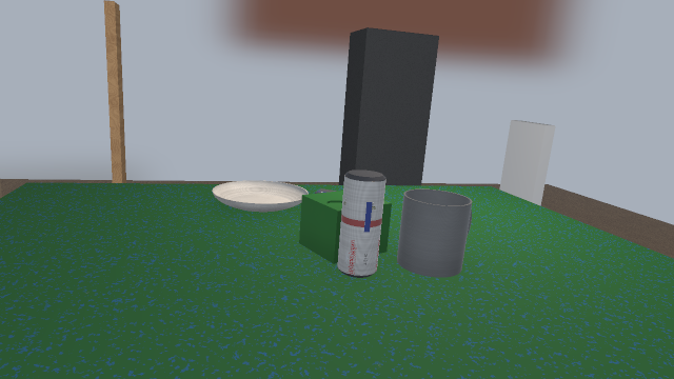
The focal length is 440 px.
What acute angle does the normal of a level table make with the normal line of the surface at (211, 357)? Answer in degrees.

0

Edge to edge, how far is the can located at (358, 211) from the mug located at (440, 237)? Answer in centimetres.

4.1

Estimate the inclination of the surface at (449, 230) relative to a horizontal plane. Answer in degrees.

90

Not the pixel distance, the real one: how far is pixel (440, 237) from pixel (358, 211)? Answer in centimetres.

11.9

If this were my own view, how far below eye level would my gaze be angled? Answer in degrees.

13

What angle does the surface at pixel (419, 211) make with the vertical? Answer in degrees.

0

